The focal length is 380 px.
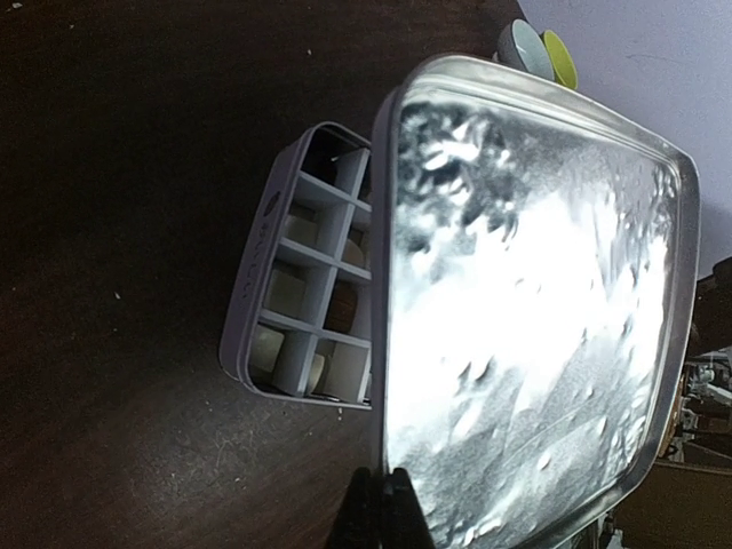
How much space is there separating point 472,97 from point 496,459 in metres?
0.116

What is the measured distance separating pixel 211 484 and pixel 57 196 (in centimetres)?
22.2

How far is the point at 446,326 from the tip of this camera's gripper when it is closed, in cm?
4.6

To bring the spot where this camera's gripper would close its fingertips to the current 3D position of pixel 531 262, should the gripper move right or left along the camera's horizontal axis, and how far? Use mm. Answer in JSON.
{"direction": "right", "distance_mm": 48}

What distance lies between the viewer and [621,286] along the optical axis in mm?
138

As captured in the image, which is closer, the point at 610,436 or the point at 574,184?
the point at 574,184

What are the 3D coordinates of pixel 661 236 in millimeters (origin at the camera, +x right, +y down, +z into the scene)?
(138, -24, 150)

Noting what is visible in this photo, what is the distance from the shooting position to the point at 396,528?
6.6 centimetres

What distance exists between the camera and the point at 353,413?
0.313 m

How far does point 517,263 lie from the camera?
0.368 ft

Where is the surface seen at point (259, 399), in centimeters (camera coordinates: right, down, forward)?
(-8.5, 8.3, 26.3)

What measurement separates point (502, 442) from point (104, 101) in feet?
0.976

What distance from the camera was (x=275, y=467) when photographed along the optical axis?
267 mm

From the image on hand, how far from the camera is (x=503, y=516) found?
0.127 metres

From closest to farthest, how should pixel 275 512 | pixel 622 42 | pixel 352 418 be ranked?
1. pixel 275 512
2. pixel 352 418
3. pixel 622 42

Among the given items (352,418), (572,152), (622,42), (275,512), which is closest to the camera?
(572,152)

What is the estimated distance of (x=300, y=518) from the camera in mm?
276

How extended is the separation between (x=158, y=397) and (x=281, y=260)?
12.7 cm

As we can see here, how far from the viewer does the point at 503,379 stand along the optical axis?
0.116 metres

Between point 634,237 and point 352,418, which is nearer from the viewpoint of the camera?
point 634,237

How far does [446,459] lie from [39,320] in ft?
0.782

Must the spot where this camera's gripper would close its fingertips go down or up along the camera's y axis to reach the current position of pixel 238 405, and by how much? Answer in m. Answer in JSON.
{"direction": "down", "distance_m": 0.032}

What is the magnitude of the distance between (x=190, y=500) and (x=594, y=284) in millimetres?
281

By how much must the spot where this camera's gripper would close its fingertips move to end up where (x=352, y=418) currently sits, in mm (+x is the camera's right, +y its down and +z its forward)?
(-21, 59, 219)

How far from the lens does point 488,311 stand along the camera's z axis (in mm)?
109

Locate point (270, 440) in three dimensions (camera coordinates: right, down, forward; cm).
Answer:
(-7.9, 11.7, 26.6)

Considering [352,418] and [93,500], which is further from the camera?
[352,418]
